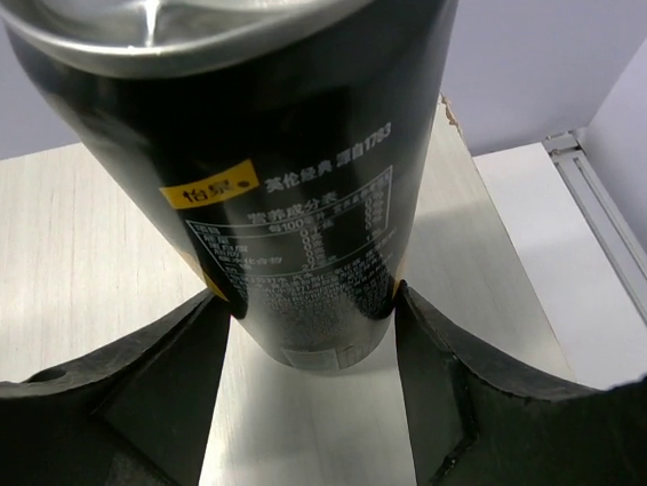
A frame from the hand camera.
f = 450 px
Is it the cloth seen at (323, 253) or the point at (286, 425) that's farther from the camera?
I'd need a view that shows the cloth, and this one doesn't.
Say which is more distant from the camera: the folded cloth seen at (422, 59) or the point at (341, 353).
This image doesn't seem to have a folded cloth in it.
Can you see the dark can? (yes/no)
yes
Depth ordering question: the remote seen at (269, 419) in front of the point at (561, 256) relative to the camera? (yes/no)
I can't tell, because I don't see any remote.
